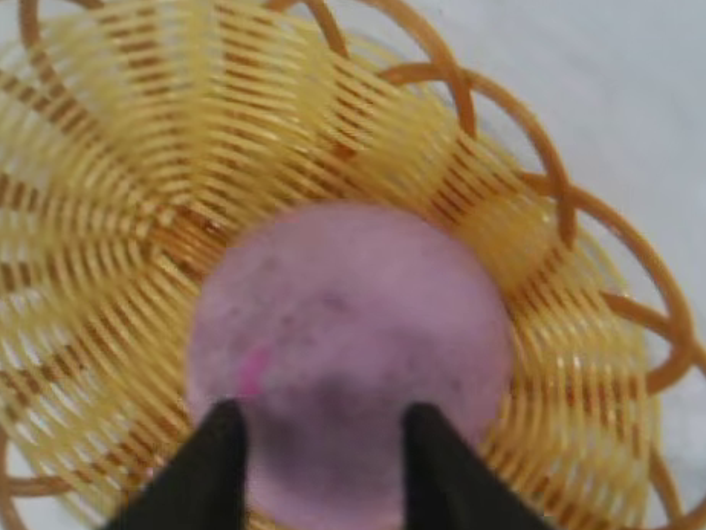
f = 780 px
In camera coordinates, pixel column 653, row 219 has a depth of 20.6cm.
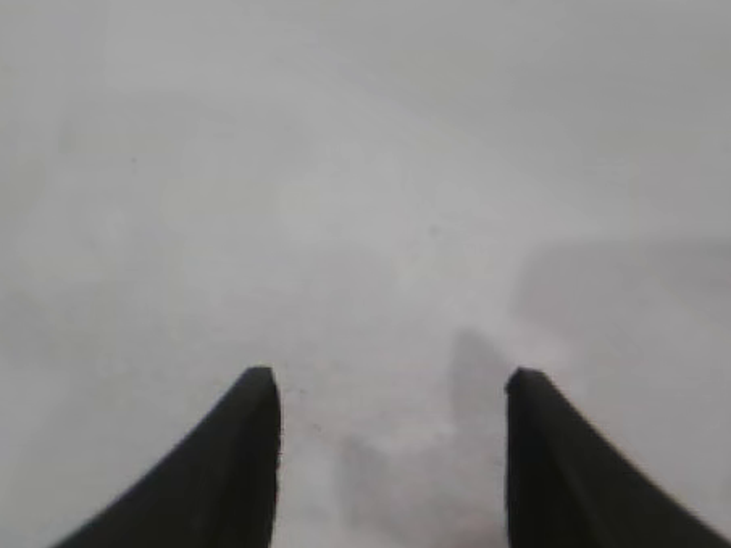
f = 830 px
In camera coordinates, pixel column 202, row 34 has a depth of 33.3cm.
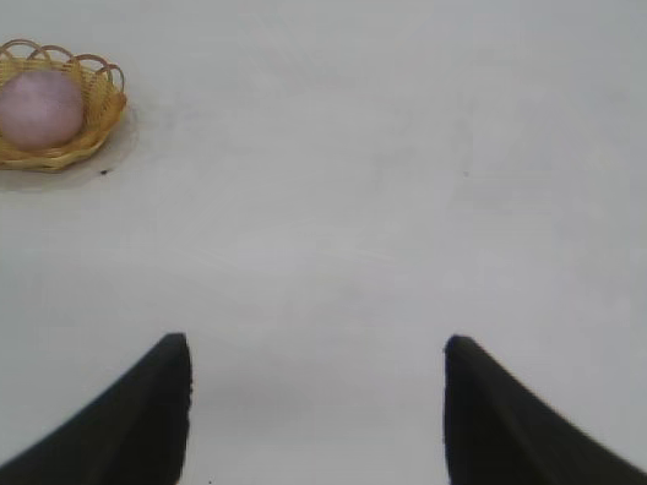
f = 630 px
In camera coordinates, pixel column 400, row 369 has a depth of 37.6cm.
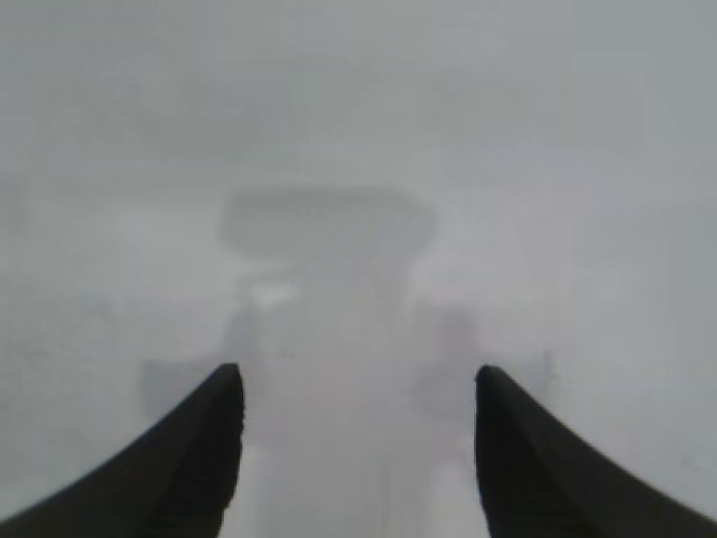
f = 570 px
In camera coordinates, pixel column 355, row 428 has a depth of 26.2cm.
